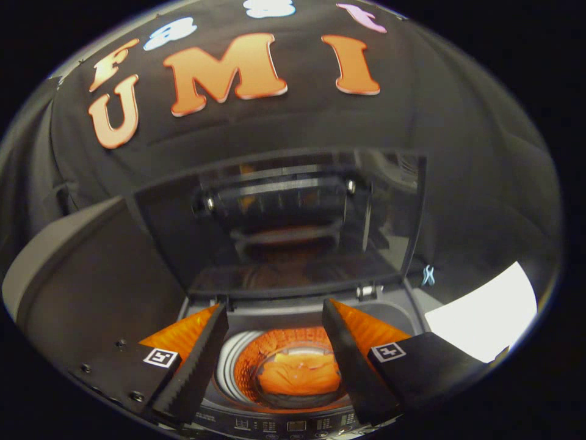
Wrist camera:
Is the spot at pixel (147, 293) nearer the camera than the spot at pixel (131, 130) is?
(1) No
(2) Yes
2
For this image, is the spot at pixel (419, 137) less than 830 mm away from the camera?
(1) No
(2) Yes
2
How much distance separates the camera from the spot at pixel (381, 107)?
(1) 287 mm
(2) 160 mm
(3) 516 mm
3
How far does the spot at pixel (315, 82) lie from the point of view of this shot?
(1) 462 mm
(2) 325 mm
1
